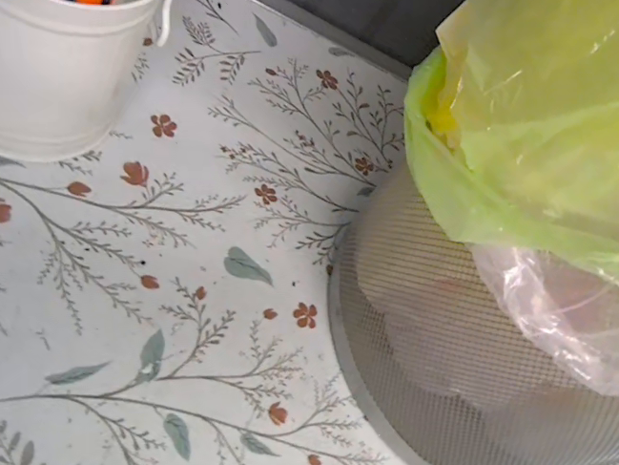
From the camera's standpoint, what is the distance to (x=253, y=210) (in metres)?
0.423

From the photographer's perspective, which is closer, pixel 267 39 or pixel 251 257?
pixel 251 257

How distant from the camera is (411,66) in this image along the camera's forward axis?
601 mm

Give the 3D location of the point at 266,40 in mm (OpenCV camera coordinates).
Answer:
(-29, -138, 498)

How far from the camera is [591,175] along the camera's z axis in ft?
0.646

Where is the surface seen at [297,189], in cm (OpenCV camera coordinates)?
(-0.5, -2.8, 44.7)

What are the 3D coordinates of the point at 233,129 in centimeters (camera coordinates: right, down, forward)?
(-4.7, -6.6, 44.5)

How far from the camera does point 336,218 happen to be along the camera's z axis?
45.1 cm

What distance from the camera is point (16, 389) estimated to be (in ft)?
1.055

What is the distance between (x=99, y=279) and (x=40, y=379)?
5.5 cm

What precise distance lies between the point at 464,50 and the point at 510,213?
0.068m

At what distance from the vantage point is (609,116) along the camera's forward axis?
18.7 centimetres

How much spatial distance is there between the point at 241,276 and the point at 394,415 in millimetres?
118

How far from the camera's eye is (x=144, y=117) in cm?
41.7

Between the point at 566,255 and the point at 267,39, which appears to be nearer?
the point at 566,255

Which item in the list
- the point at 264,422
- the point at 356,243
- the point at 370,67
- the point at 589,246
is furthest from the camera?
the point at 370,67

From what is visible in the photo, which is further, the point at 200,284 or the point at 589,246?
the point at 200,284

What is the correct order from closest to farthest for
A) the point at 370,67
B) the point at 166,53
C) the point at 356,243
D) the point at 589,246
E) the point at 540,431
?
the point at 589,246 → the point at 540,431 → the point at 356,243 → the point at 166,53 → the point at 370,67

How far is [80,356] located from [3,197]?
3.44 inches

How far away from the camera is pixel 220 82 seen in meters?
0.458

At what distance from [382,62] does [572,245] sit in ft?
1.252

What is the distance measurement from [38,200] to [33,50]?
0.087 meters

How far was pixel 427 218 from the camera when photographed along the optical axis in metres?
0.319
